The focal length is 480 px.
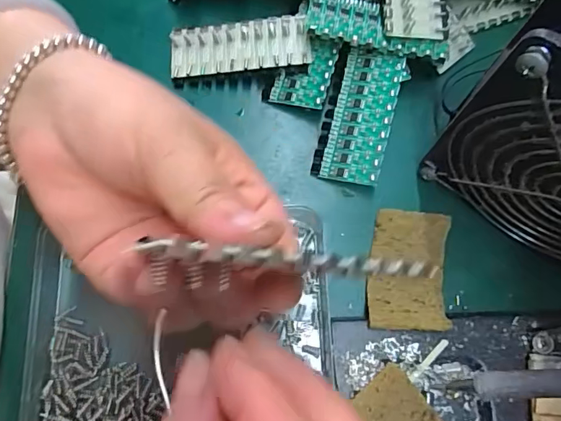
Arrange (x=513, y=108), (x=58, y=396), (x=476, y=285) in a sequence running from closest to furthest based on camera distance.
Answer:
(x=513, y=108) → (x=58, y=396) → (x=476, y=285)

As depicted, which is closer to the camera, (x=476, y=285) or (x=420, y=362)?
(x=420, y=362)

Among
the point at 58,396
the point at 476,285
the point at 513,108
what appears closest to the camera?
the point at 513,108

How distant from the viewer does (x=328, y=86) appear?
10.26 inches

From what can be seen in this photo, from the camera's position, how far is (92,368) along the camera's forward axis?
0.730ft

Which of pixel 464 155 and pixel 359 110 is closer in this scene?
pixel 464 155

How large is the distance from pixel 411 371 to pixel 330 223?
82 millimetres

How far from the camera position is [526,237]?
0.791 ft

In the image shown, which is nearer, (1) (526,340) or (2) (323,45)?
(1) (526,340)

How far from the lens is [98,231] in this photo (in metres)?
0.17

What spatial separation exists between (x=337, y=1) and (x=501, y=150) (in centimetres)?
12.6

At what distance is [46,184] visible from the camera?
0.17 metres

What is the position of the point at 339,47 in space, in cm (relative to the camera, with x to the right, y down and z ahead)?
(3.3, -9.0, 26.2)

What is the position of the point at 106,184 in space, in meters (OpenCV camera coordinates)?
(-0.060, -0.009, 0.163)

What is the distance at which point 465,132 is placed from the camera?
8.04 inches

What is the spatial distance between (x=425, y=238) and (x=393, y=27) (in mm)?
111

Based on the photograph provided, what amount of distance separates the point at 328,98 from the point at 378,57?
3.4 cm

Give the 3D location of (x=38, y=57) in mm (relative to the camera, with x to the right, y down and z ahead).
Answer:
(-89, -56, 175)

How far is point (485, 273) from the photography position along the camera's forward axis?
9.86 inches

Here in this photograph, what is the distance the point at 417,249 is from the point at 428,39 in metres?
0.11

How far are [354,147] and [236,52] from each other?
0.09 metres

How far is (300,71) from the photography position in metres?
0.26

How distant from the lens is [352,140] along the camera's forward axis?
0.25 m
